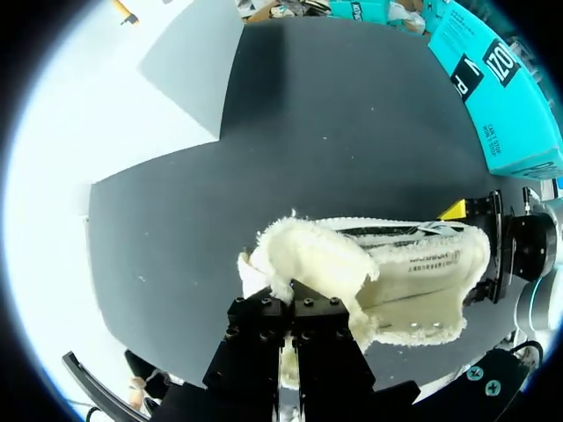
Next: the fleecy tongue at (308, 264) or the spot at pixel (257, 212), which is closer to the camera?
fleecy tongue at (308, 264)
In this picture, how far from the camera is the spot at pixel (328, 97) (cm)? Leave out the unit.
18.5
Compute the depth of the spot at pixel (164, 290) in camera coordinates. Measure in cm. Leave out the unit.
20.1
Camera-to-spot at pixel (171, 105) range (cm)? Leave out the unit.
11.1
